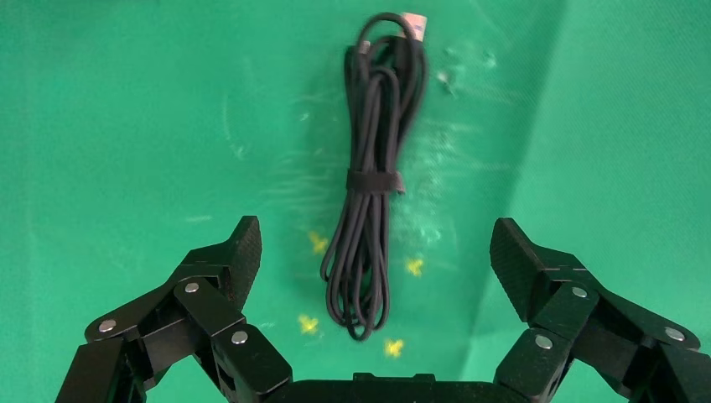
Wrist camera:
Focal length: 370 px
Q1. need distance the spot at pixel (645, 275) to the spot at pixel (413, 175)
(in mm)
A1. around 160 mm

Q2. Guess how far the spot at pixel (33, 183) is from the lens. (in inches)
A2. around 10.6 in

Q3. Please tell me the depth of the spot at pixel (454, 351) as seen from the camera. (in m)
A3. around 0.256 m

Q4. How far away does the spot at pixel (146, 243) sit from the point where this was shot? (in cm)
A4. around 26.9 cm

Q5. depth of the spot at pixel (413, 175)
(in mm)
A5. around 235 mm

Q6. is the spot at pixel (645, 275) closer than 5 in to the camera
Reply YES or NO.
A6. NO

